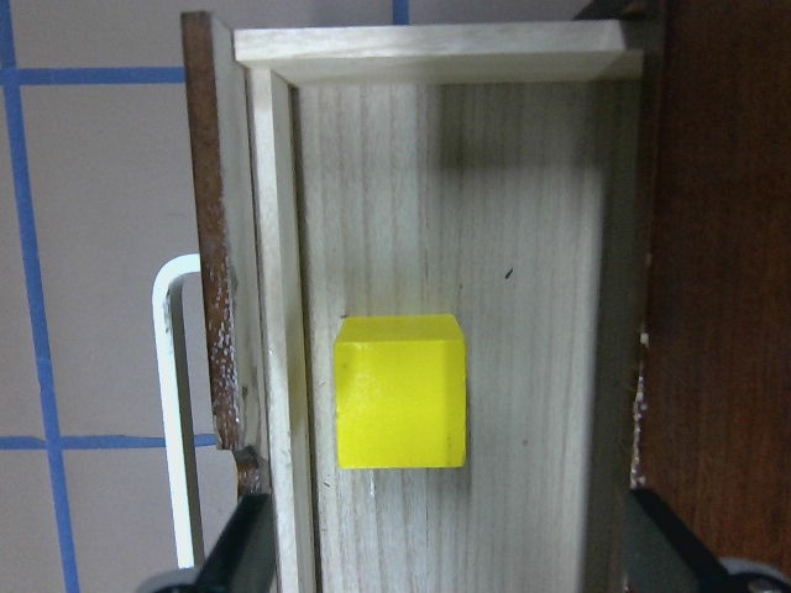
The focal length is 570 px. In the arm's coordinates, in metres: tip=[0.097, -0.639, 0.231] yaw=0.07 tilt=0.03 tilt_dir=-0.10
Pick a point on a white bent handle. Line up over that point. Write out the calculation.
White bent handle: pixel (166, 295)
Spot straight below the gripper: (428, 431)
Offset right in the picture ~ -0.102 m
Offset up in the picture ~ 0.053 m
Picture right, in the arm's axes = (cos(yaw), sin(yaw)) = (cos(0.07), sin(0.07)) = (0.998, 0.070)
Picture up, in the arm's axes = (-sin(yaw), cos(yaw)) = (-0.070, 0.998)
Move = offset right * picture right + offset up * picture up = -0.102 * (0.998, 0.070) + 0.053 * (-0.070, 0.998) = (-0.106, 0.046) m
Target = tip + move = (0.097, -0.639) + (-0.106, 0.046) = (-0.009, -0.593) m
Length of the move = sqrt((-0.106)**2 + 0.046**2) = 0.116 m
Already lined up (within 0.02 m)? 0.116 >= 0.02, so no
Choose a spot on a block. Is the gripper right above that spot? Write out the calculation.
Block: pixel (399, 365)
Spot straight below the gripper: (428, 431)
Offset right in the picture ~ -0.010 m
Offset up in the picture ~ 0.026 m
Picture right, in the arm's axes = (cos(yaw), sin(yaw)) = (cos(0.07), sin(0.07)) = (0.998, 0.070)
Picture up, in the arm's axes = (-sin(yaw), cos(yaw)) = (-0.070, 0.998)
Move = offset right * picture right + offset up * picture up = -0.010 * (0.998, 0.070) + 0.026 * (-0.070, 0.998) = (-0.012, 0.025) m
Target = tip + move = (0.097, -0.639) + (-0.012, 0.025) = (0.085, -0.614) m
Length of the move = sqrt((-0.012)**2 + 0.025**2) = 0.028 m
Lined up (within 0.02 m)? 0.028 >= 0.02, so no
